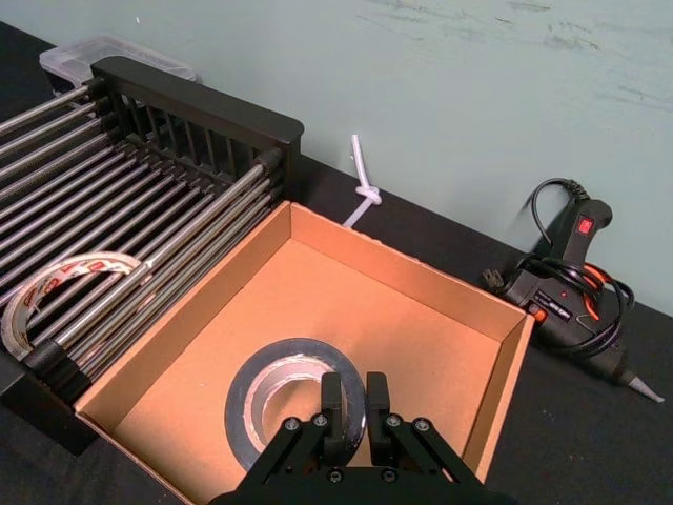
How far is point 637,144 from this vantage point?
0.275 m

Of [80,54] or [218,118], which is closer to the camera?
[218,118]

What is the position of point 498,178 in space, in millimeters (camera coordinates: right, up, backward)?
(133, 67, -343)

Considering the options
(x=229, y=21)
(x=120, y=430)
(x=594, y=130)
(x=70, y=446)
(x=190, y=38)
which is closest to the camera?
(x=70, y=446)

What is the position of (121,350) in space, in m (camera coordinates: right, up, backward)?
(-0.127, -0.054, -0.240)

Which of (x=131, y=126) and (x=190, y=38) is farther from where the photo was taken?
(x=190, y=38)

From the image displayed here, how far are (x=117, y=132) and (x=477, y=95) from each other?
13.22 inches

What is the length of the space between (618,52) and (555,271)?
141 millimetres

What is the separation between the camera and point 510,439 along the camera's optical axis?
10.12 inches

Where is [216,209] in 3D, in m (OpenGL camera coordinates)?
(-0.079, 0.032, -0.267)

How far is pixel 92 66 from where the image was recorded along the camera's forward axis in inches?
14.40

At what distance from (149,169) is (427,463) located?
36.9cm

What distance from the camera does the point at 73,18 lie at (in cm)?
53.3

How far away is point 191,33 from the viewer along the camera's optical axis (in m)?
0.432

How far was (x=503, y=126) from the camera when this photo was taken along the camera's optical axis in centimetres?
31.4

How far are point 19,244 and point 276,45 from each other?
277mm

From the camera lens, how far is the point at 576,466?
9.78 inches

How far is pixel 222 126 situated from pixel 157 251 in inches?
5.19

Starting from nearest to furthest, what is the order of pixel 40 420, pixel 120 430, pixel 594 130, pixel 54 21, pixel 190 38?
pixel 40 420
pixel 120 430
pixel 594 130
pixel 190 38
pixel 54 21

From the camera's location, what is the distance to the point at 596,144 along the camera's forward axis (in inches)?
11.35

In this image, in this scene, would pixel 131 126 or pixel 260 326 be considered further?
pixel 131 126

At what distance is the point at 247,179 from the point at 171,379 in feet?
0.468

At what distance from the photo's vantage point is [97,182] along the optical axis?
374mm
